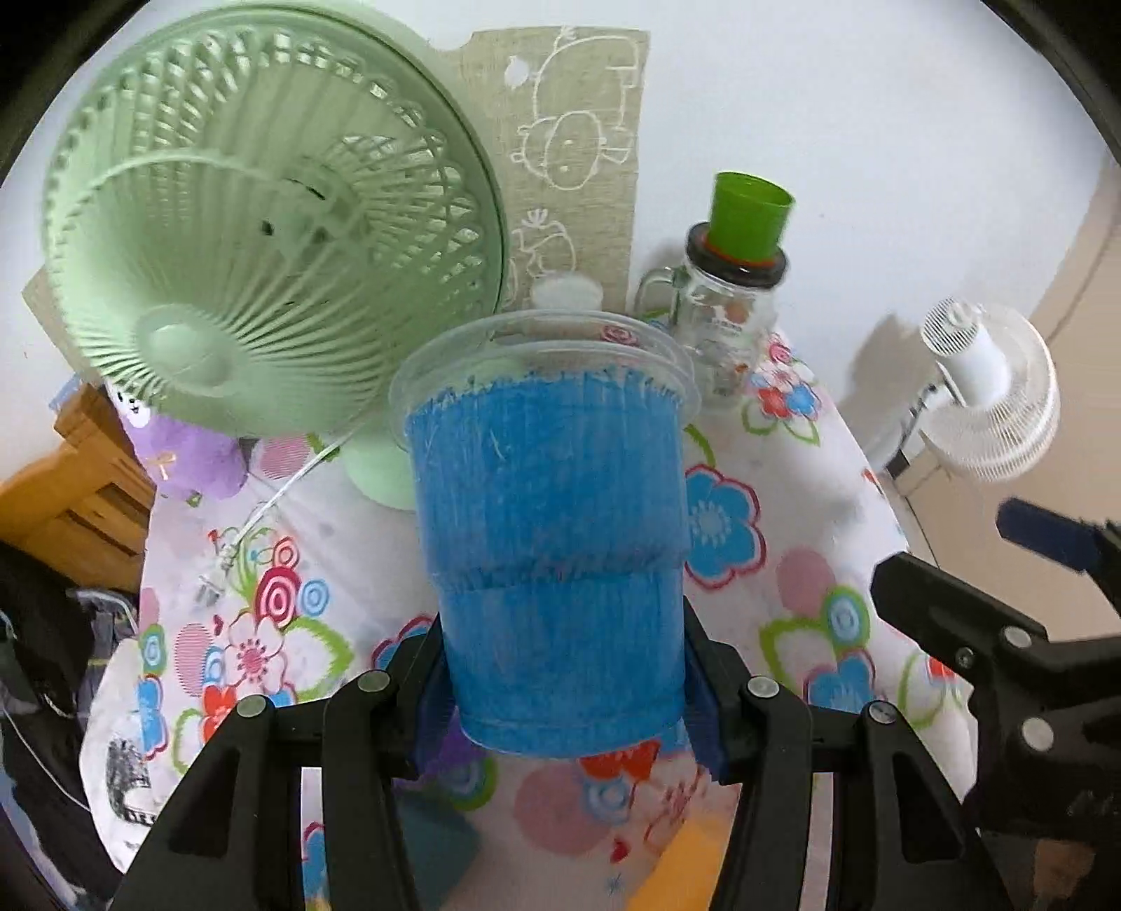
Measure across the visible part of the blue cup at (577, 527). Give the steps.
True size ~ 5.2 cm
Edge pixels: (426, 561), (685, 504)
Size in the image = sqrt((685 - 426)**2 + (561 - 504)**2) = 265 px
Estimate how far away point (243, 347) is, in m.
0.102
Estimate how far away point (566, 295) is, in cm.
31.0
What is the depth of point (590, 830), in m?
0.198
